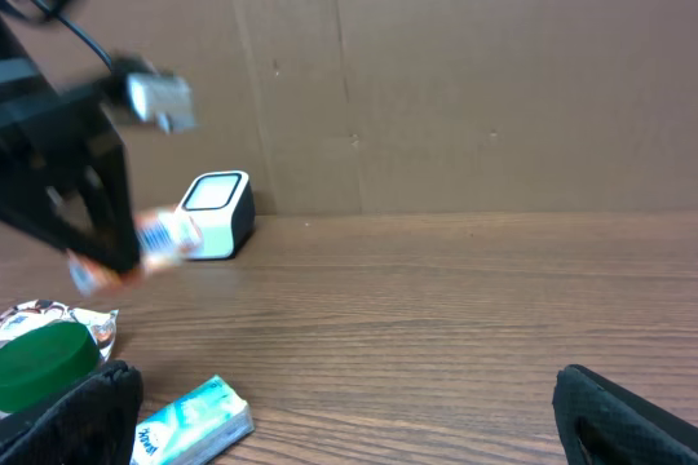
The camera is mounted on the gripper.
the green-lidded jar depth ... 0.283 metres
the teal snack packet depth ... 0.287 metres
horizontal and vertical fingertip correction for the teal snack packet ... 0.110 metres left, 0.171 metres down
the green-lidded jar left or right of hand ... left
